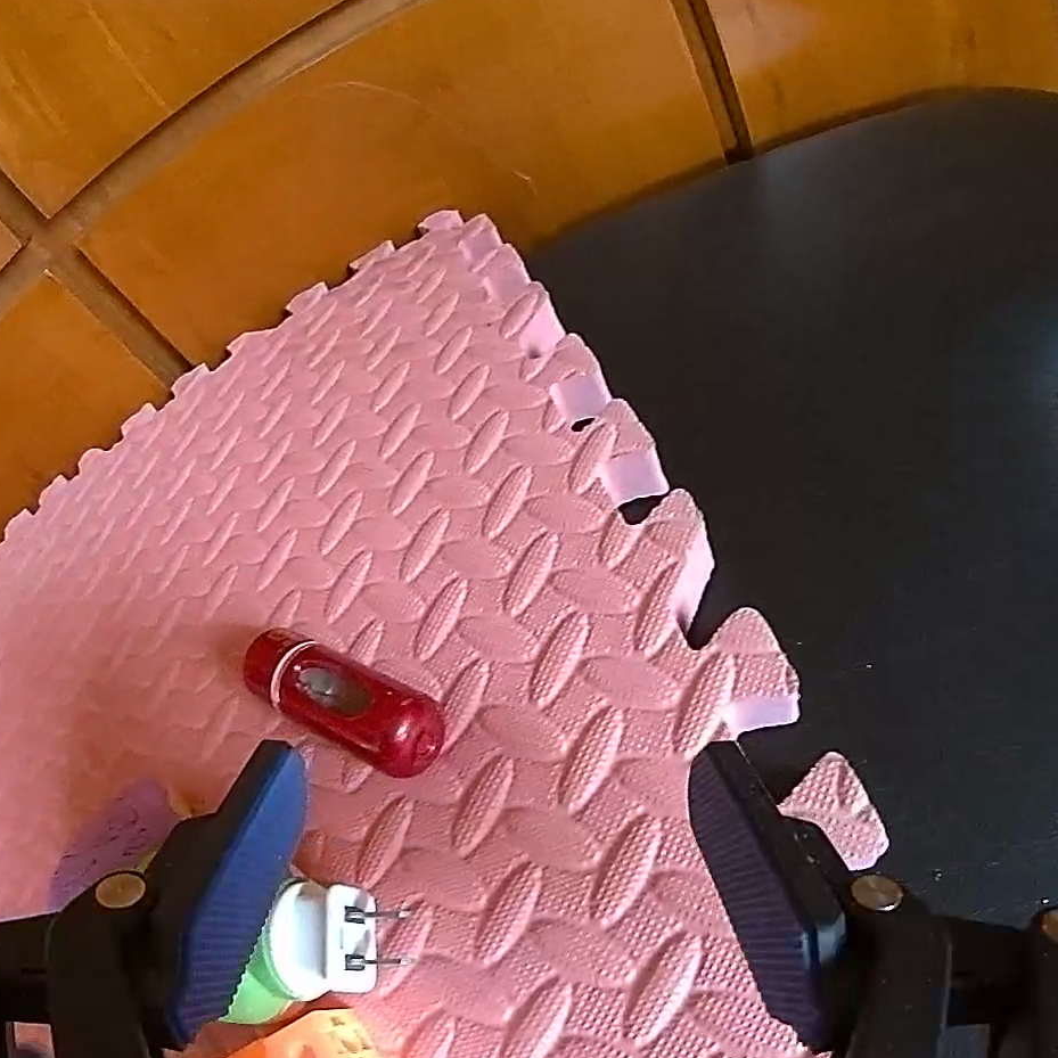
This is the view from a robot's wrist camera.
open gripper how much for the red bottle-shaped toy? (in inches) 0.9
